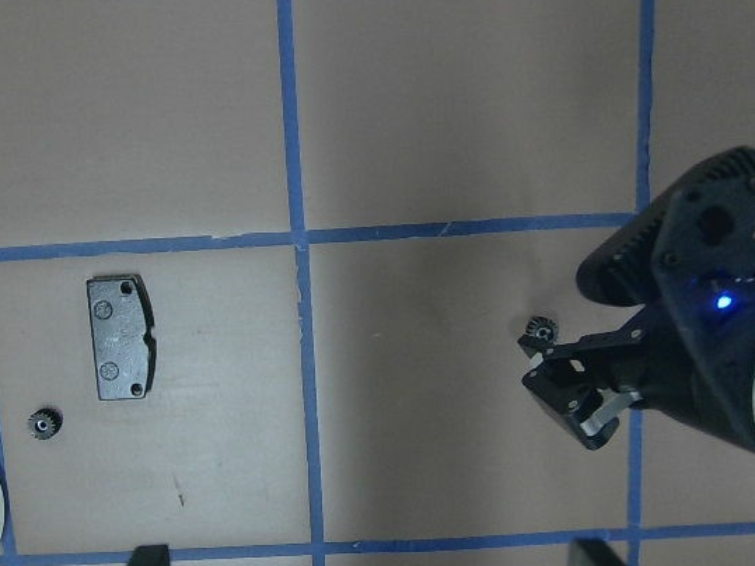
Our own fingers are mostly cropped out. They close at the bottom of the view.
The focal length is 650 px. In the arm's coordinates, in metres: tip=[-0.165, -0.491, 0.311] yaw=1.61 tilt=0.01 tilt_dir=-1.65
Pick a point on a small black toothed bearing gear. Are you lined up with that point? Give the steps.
Small black toothed bearing gear: at (45, 423)
Where the gripper would land: (341, 352)
Gap right in the picture ≈ -0.219 m
Gap up in the picture ≈ -0.047 m
Picture right, in the arm's axes = (cos(yaw), sin(yaw)) = (cos(1.61), sin(1.61)) = (-0.039, 0.999)
Picture up, in the arm's axes = (-sin(yaw), cos(yaw)) = (-0.999, -0.039)
Move = gap right × picture right + gap up × picture up = -0.219 × (-0.039, 0.999) + (-0.047) × (-0.999, -0.039) = (0.055, -0.217) m
Target = tip + move = (-0.165, -0.491) + (0.055, -0.217) = (-0.110, -0.708) m
Distance to move = √(0.055² + (-0.217)²) = 0.224 m
Lined up (within 0.02 m)? 0.224 ≥ 0.02, so no
